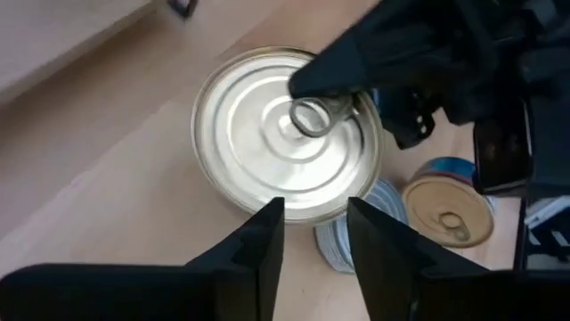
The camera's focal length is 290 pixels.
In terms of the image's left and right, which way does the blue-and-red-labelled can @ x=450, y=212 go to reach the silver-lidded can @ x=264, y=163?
left

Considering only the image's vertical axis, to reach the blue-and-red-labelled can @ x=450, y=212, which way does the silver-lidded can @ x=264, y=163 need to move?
down

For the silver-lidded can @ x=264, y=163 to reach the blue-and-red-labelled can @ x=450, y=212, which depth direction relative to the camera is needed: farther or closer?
farther

